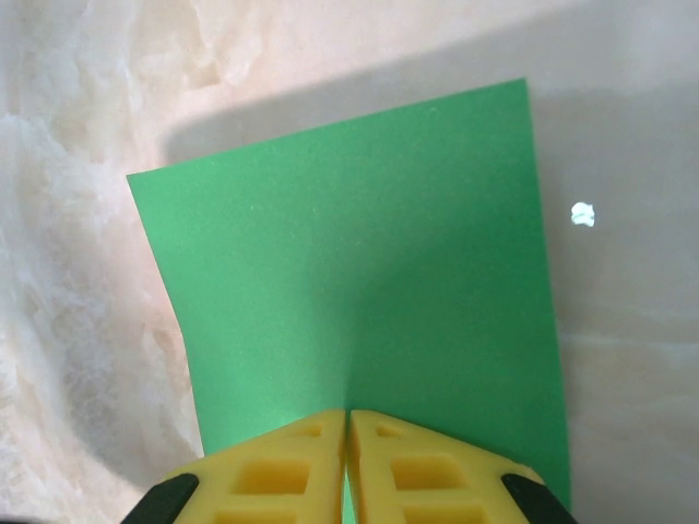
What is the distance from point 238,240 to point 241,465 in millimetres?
50

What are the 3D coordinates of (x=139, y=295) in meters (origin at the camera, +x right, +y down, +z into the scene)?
(-0.065, 0.009, 0.131)

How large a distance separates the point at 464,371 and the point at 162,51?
0.102 m

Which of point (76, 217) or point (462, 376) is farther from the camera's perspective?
point (76, 217)

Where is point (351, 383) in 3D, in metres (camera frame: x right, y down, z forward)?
(0.000, 0.024, 0.089)

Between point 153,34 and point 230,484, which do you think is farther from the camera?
point 153,34

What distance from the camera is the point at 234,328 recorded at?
0.347ft

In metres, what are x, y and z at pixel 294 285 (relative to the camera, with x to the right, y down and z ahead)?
(-0.012, 0.004, 0.092)

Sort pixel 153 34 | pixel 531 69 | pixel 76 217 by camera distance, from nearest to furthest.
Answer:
pixel 531 69 < pixel 153 34 < pixel 76 217

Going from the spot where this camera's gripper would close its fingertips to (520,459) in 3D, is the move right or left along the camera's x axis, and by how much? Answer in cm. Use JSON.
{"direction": "right", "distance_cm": 2.8}

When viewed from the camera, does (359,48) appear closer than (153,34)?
Yes

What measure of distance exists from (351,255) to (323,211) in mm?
10

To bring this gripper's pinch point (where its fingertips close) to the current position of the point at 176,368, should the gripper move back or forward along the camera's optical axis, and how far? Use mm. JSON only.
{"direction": "forward", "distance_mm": 34}

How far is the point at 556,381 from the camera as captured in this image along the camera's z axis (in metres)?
0.066

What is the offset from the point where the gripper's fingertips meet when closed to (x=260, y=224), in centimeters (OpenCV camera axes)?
(-2.0, -4.5, 0.1)

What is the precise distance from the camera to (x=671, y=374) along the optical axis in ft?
0.192

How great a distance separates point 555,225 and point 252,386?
78 mm

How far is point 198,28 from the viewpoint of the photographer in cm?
9.7

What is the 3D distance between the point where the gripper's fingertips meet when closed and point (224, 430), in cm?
4.3

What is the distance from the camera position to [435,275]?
0.074 metres

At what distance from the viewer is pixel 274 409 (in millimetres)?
103

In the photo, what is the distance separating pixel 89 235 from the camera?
14.2cm

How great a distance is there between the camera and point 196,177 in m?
0.103

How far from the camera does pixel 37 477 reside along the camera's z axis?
0.217 meters

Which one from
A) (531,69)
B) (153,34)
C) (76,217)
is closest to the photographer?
(531,69)

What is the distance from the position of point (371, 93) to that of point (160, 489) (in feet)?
0.234

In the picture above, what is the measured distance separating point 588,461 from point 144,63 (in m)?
0.130
